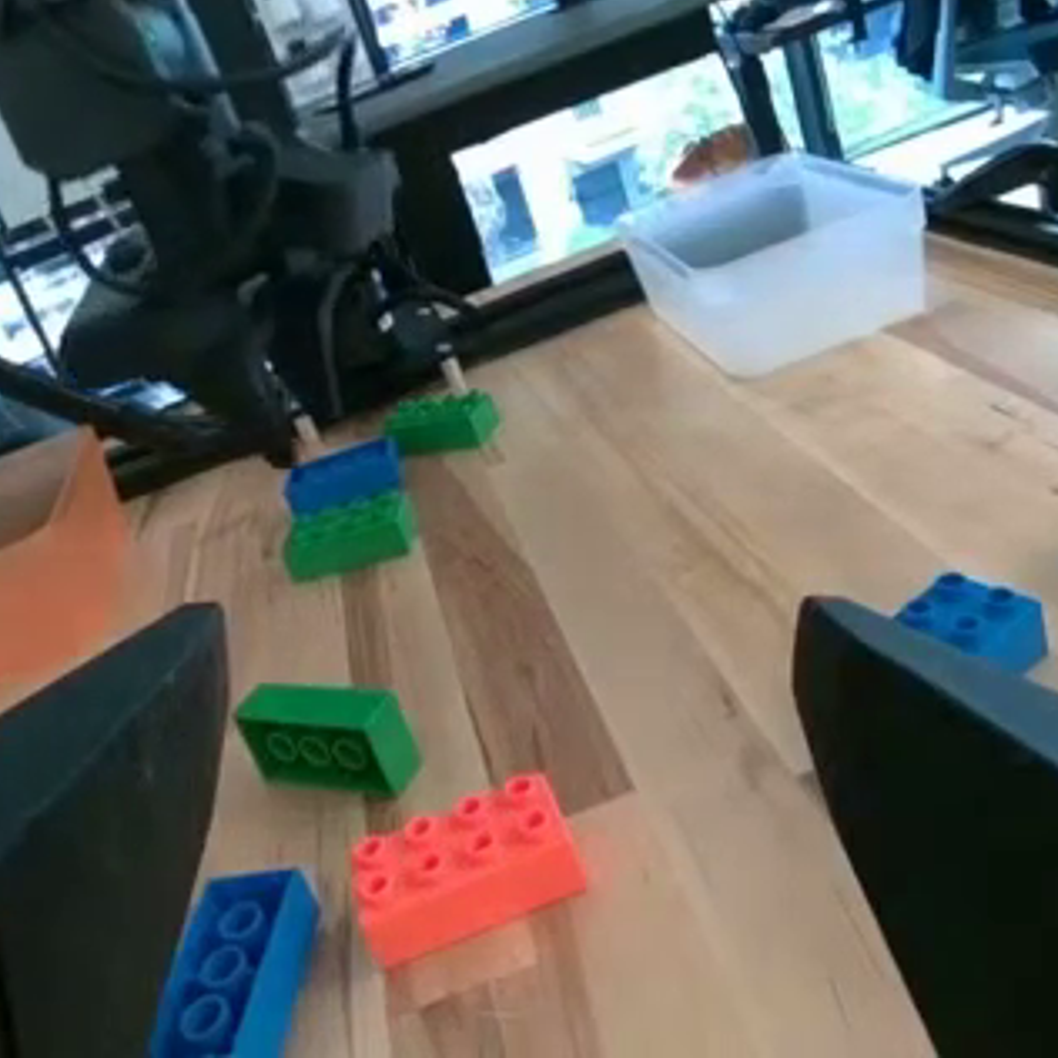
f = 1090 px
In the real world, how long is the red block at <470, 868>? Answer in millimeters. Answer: ~64 mm
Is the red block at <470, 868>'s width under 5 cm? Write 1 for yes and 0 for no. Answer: 1
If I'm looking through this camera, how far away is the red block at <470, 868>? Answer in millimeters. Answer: ~310 mm
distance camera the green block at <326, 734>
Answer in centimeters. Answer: ~38.2 cm
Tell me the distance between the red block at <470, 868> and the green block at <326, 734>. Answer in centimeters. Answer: ~8.8 cm
